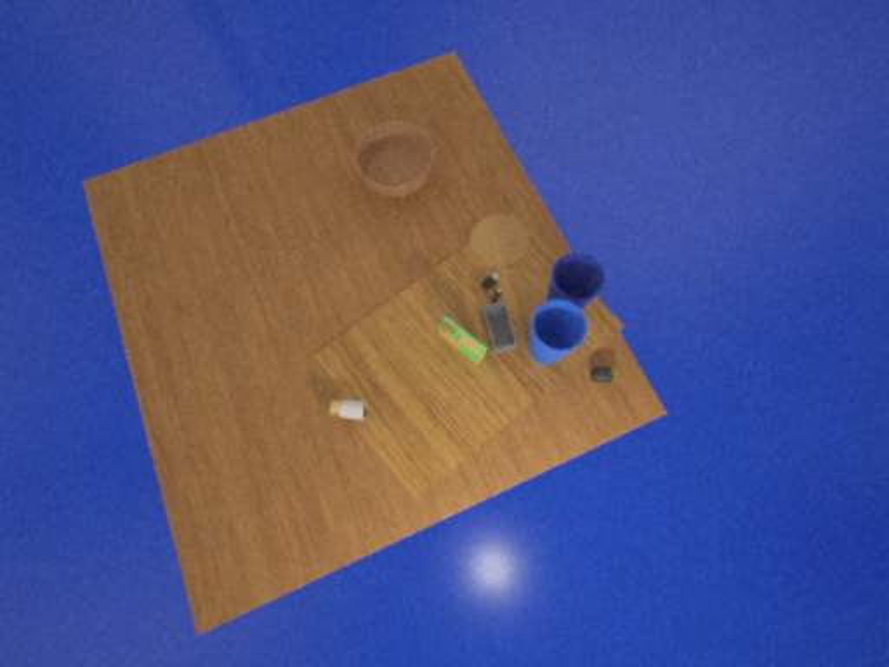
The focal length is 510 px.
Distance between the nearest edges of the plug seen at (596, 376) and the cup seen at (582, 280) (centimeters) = 8.9
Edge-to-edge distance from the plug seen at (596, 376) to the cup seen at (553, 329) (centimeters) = 4.9
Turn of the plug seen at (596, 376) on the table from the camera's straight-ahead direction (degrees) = 88
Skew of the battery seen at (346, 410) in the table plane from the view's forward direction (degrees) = 82
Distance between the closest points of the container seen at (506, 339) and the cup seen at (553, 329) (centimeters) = 1.8
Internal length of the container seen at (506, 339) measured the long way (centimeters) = 6.7
